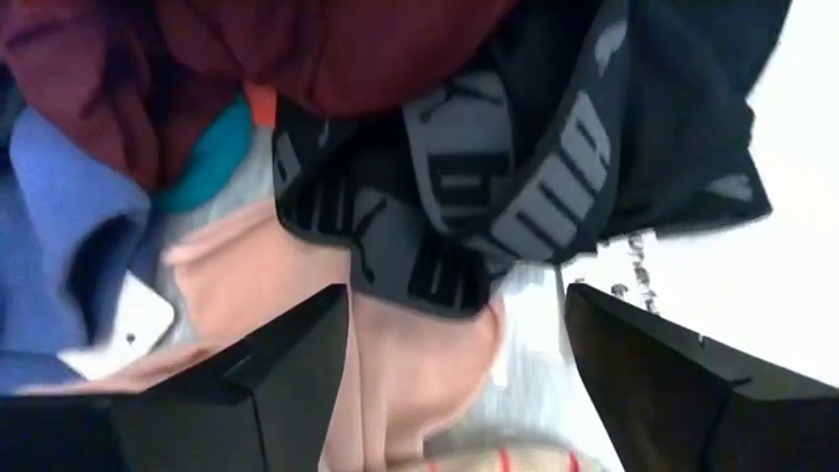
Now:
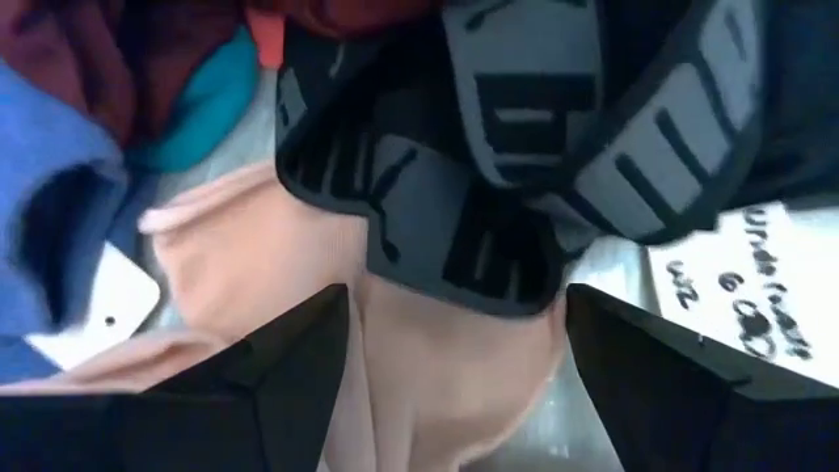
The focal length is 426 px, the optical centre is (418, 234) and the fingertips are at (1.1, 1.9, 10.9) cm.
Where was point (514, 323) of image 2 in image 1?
[459, 326]
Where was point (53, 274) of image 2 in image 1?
[87, 300]
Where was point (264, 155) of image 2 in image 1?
[258, 198]
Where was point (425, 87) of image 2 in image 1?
[392, 155]
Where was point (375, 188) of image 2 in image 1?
[357, 227]
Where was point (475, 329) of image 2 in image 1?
[432, 331]
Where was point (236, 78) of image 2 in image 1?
[235, 135]
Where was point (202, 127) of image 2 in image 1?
[207, 176]
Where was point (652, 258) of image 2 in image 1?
[562, 273]
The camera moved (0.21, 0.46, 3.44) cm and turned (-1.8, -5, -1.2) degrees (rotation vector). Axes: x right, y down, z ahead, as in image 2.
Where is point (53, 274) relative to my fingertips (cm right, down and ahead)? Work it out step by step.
In image 1: (87, 300)
Lens distortion: small
Corrected for the turn = (87, 300) rotated by (1.8, 5, 1.2) degrees = (143, 277)
Shift in x = 143 − 53 = 90 px
Pixels from centre = 143 − 418 = -275 px
Depth = (focal length × move right − pixels from centre × move ahead) / shift = (426 × 0.21 − (-275) × 3.44) / 90 = (89.46 − (-946)) / 90 = 1035.46 / 90 = 11.5 cm
Right of the camera ≈ -10.0 cm
Down from the camera ≈ 1.1 cm
From the fingertips = (right, down, depth) − fingertips = (-10.0, 1.1, 11.5) − (1.1, 1.9, 10.9) = (-11.1, -0.8, 0.6) cm
Between the fingers? no
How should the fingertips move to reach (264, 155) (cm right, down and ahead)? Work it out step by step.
In image 1: (258, 198)
Lens distortion: small
Corrected for the turn = (258, 198) rotated by (1.8, 5, 1.2) degrees = (300, 183)
Shift in x = 300 − 264 = 36 px
Pixels from centre = 300 − 418 = -118 px
Depth = (focal length × move right − pixels from centre × move ahead) / shift = (426 × 0.21 − (-118) × 3.44) / 36 = (89.46 − (-405.92)) / 36 = 495.38 / 36 = 13.8 cm
Right of the camera = (x − centre x) × depth / focal length = (264 − 418) × 13.8 / 426 = -5.0 cm
Down from the camera = (y − centre y) × depth / focal length = (155 − 234) × 13.8 / 426 = -2.6 cm
From the fingertips = (right, down, depth) − fingertips = (-5.0, -2.6, 13.8) − (1.1, 1.9, 10.9) = (-6.1, -4.5, 2.9) cm
Between the fingers? no
